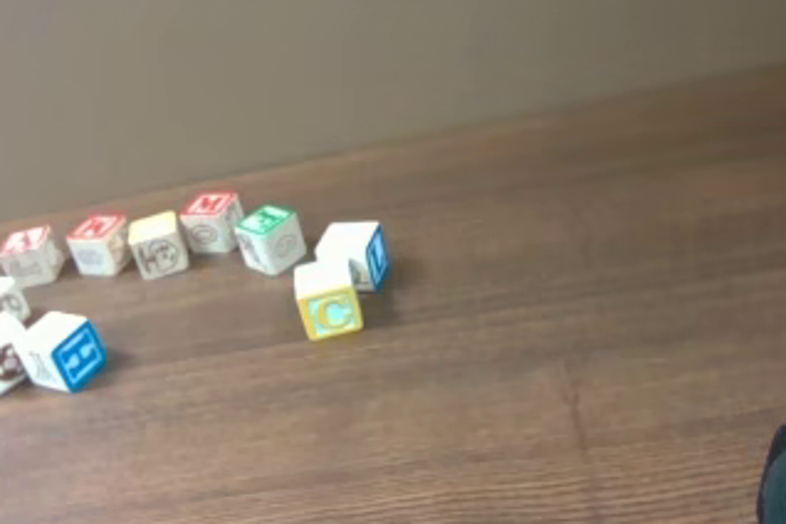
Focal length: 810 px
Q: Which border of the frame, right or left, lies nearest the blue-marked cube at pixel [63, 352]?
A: left
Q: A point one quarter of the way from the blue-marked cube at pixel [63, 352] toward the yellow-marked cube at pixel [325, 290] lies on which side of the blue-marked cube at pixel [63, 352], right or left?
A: right
